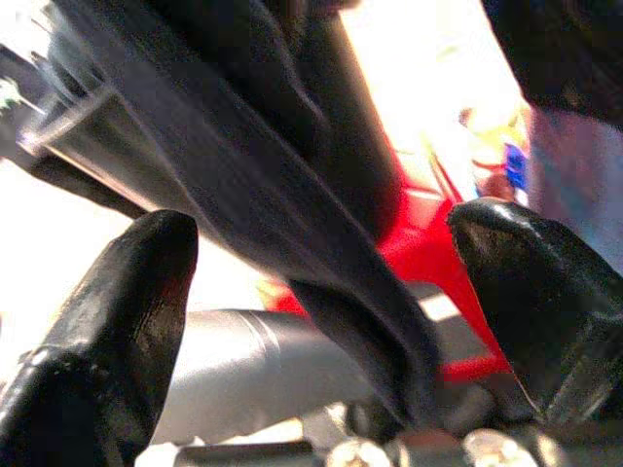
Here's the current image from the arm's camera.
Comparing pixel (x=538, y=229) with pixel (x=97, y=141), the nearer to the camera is pixel (x=538, y=229).
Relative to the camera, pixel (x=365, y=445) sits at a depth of 6.1 cm.
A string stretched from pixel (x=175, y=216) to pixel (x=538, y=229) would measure 7.5 cm.
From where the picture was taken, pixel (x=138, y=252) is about 7.2 cm away.
